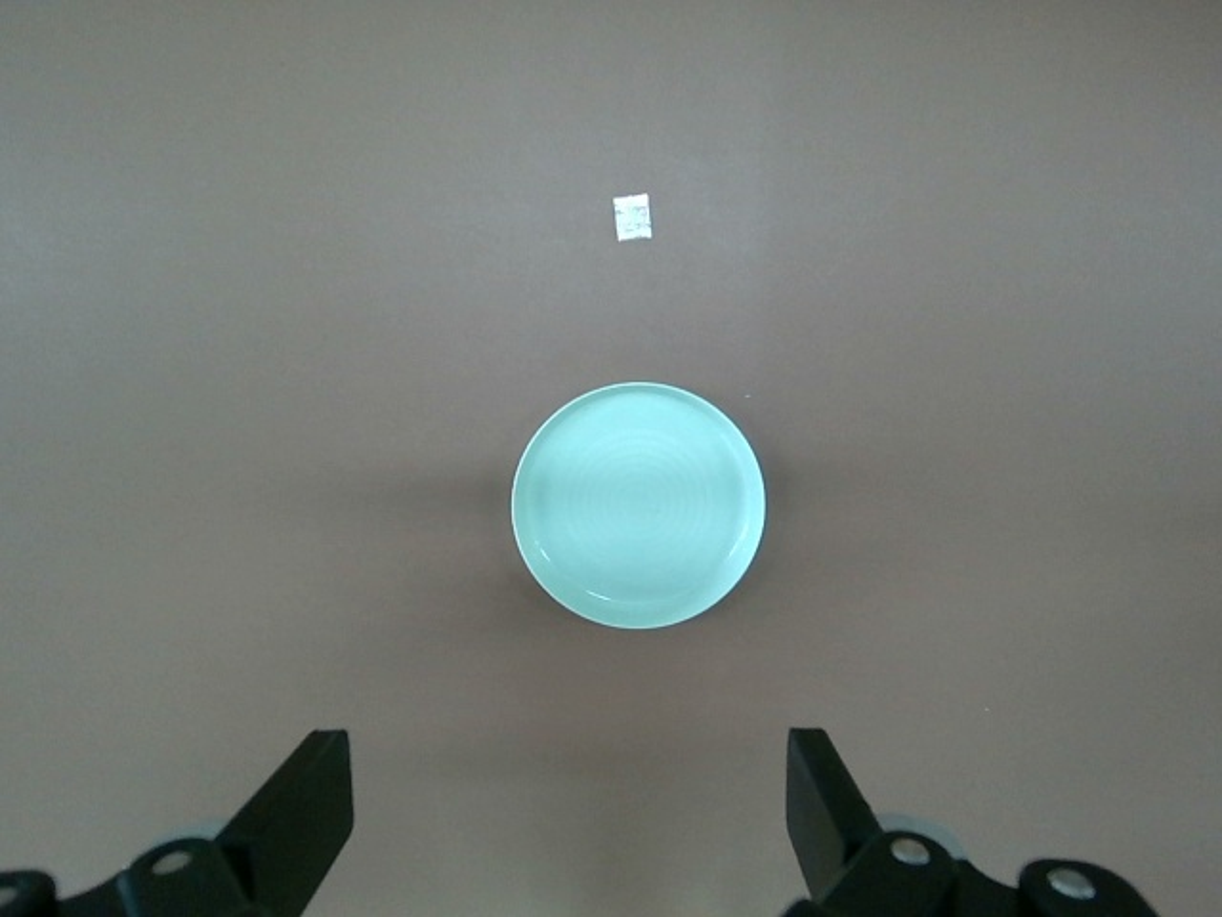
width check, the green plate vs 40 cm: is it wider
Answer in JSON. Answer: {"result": false}
